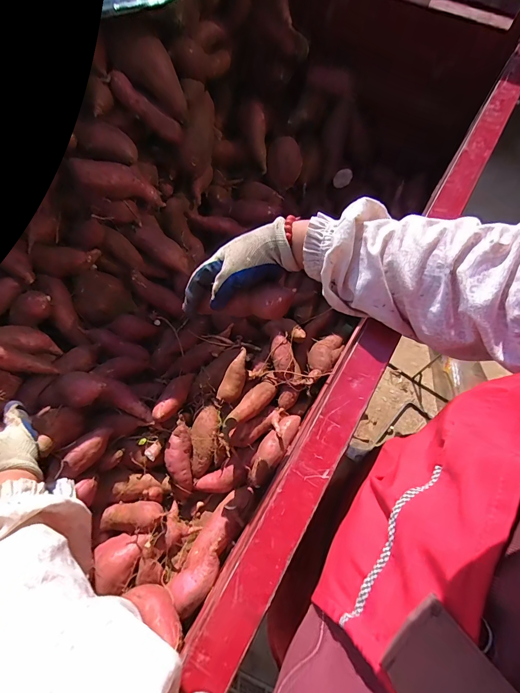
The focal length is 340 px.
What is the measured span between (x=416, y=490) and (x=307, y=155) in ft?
2.674

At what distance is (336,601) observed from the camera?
189mm

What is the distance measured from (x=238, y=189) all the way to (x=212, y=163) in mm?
81

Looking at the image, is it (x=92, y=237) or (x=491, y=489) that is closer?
(x=491, y=489)

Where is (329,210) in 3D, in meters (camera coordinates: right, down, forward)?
(0.171, -0.334, 0.828)

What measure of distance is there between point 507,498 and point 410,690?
8.4 centimetres

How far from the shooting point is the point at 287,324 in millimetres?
675

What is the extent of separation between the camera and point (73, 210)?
0.644 m

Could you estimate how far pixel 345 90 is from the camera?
0.783m

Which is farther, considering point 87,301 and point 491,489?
point 87,301

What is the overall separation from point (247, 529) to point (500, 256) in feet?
1.591

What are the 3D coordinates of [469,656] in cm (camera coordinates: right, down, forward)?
(7.6, 11.3, 12.3)

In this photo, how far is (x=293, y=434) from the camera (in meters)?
0.602

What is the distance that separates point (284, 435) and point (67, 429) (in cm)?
35.3

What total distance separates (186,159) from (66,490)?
63.0 cm

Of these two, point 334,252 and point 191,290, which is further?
point 191,290

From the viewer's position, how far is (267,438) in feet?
1.959

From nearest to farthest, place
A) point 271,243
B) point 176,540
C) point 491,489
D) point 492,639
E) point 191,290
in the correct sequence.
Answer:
point 492,639, point 491,489, point 271,243, point 191,290, point 176,540

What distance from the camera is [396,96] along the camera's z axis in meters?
0.833

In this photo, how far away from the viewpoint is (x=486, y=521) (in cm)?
14.7

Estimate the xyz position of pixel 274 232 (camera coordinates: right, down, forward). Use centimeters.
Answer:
(1.6, -12.4, 36.9)

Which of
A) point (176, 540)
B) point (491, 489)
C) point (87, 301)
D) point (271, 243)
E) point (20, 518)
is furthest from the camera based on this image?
point (87, 301)

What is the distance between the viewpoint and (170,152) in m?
0.671
